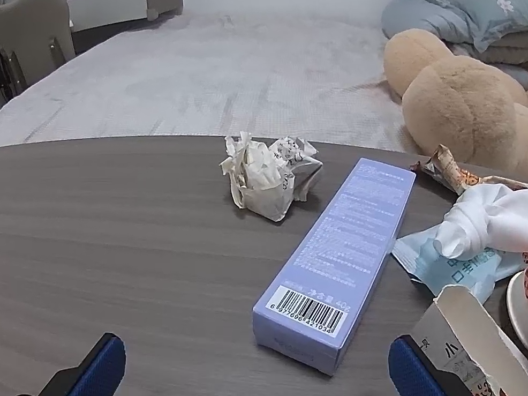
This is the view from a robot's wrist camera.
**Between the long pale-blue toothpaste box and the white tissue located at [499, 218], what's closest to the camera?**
the long pale-blue toothpaste box

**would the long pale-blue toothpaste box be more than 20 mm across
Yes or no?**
yes

